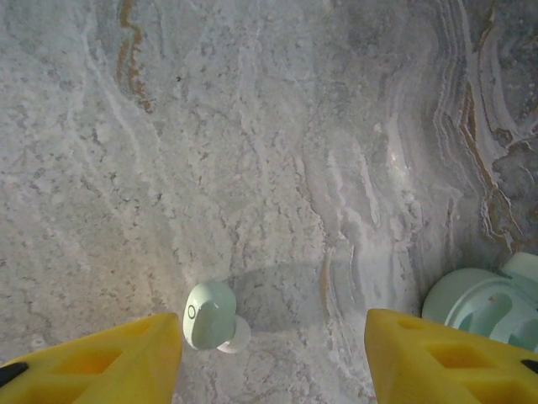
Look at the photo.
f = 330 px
Input: If the robot shifts sideways to the camera's left, does it go toward or away from the mint charging case near (483,307)?
Output: away from
Input: A vertical line starts at the photo's centre and slides sideways. To cross the mint charging case near (483,307) before reaching a side edge, which way should it slide, left or right?
Output: right
